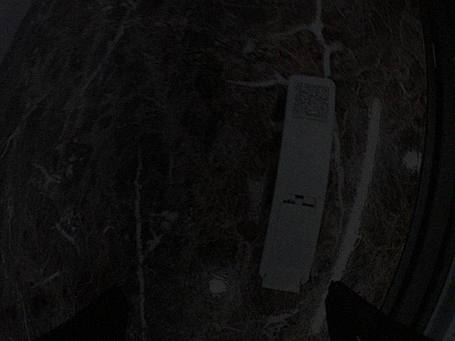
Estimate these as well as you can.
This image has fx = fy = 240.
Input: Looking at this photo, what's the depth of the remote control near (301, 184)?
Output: It's roughly 15.7 centimetres from the lens.
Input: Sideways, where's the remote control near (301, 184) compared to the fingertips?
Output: My estimate is 5.1 centimetres right.
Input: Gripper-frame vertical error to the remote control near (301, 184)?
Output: You need 1.5 centimetres up.
